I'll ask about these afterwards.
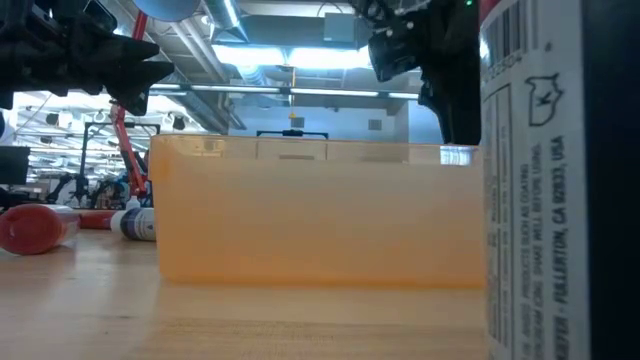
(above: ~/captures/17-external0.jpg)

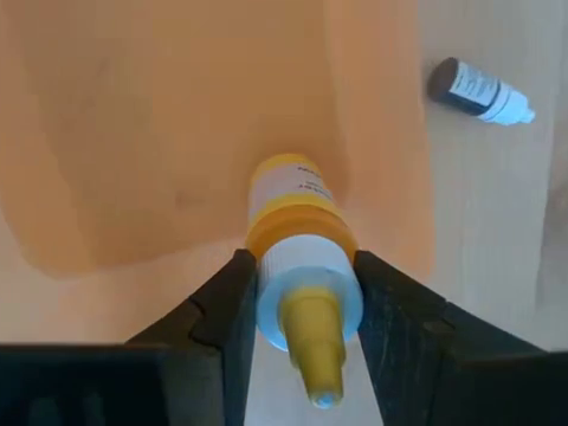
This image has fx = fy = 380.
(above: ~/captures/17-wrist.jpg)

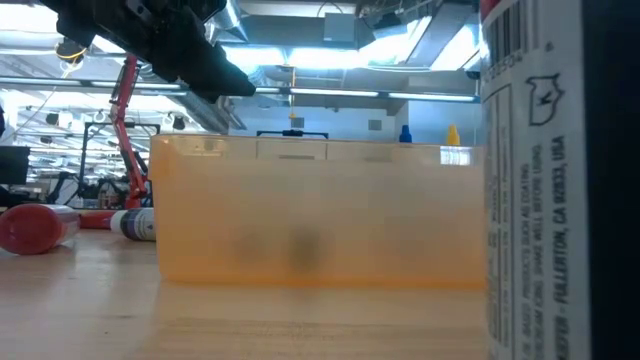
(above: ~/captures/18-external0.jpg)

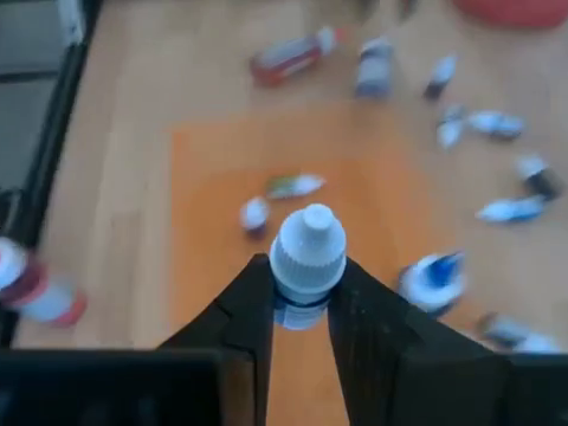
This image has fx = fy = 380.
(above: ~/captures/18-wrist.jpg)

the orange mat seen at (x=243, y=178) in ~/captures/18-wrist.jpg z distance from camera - 14.6 in
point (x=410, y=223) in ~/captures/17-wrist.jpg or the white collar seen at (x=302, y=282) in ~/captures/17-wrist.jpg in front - The white collar seen at (x=302, y=282) in ~/captures/17-wrist.jpg
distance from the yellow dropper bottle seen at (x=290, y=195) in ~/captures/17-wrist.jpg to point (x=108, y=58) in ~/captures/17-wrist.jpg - 4.1 in
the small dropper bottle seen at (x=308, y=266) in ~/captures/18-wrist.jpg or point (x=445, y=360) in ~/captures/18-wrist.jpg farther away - The small dropper bottle seen at (x=308, y=266) in ~/captures/18-wrist.jpg
